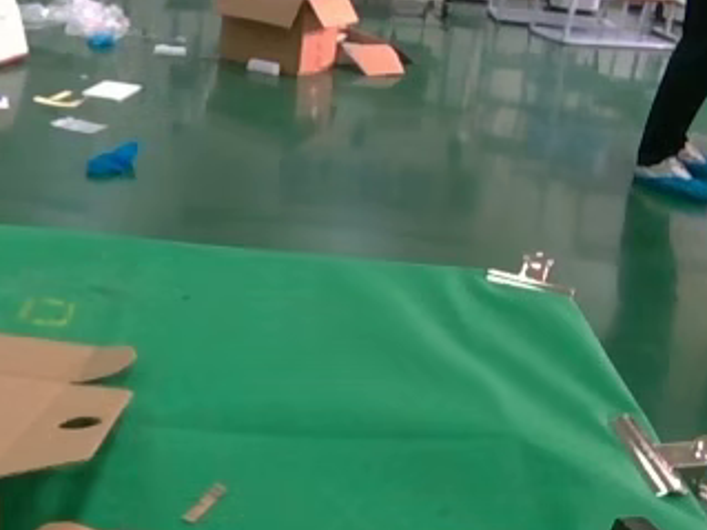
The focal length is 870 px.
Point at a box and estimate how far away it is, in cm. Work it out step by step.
Position in the image: (280, 27)
Edges: (222, 24), (337, 35)
Apparent size = sqrt((337 - 222)^2 + (35 - 24)^2) = 116 px
Physical size: about 59.4 cm
Distance from the camera = focal length * physical size / apparent size = 870 * 59.4 / 116 = 445.5 cm
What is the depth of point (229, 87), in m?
4.143
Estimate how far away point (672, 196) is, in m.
3.217
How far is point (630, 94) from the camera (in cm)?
453.5
